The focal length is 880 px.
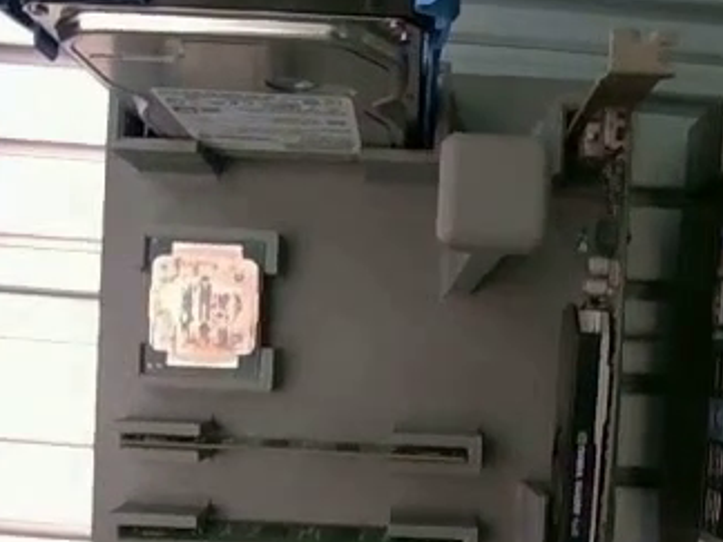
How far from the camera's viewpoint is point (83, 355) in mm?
380

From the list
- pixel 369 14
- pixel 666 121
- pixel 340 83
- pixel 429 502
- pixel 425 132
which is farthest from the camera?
pixel 666 121

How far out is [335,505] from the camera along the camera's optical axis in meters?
0.357

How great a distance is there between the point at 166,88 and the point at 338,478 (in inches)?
6.64

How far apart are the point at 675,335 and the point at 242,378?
0.598 ft

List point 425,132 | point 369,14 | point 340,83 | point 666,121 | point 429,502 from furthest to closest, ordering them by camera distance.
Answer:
point 666,121 > point 429,502 > point 425,132 > point 340,83 > point 369,14

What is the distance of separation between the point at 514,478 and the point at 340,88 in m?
0.176

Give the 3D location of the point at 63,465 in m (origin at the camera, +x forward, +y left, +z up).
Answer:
(0.376, 0.127, -0.083)

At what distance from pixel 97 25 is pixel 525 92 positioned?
194 mm

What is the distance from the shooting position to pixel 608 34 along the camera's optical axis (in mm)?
383

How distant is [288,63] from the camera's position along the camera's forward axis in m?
0.251

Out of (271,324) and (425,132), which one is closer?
(425,132)

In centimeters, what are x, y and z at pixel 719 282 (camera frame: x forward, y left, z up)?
(34.3, -14.3, -0.4)

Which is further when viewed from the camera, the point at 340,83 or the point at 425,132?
the point at 425,132

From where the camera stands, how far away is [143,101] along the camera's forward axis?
29.7 cm

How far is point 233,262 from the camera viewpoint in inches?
14.05

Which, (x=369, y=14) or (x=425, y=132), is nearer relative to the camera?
(x=369, y=14)

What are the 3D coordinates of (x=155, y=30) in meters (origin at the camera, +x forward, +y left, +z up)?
(0.233, 0.052, 0.060)

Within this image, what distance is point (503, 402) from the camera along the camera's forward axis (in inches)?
14.01

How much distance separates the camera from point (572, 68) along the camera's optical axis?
1.253 ft

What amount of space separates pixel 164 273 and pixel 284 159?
0.068 metres

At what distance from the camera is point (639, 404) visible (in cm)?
36.6

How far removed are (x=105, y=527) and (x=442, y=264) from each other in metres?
0.178
